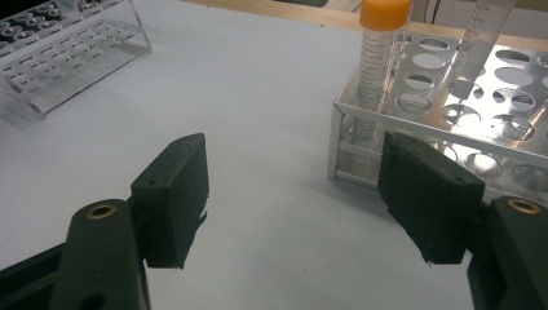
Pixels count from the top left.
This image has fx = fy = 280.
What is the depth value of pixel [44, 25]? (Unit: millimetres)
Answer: The camera is 278 mm from pixel [44, 25].
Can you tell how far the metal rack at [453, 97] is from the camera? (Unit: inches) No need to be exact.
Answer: 6 in, roughly.
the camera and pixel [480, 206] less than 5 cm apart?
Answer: Nope.
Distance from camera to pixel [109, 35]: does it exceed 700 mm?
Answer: Nope.
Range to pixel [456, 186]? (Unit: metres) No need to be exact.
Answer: 0.07 m, roughly.
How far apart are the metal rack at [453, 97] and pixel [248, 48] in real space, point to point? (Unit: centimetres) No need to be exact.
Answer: Straight line: 26 cm.
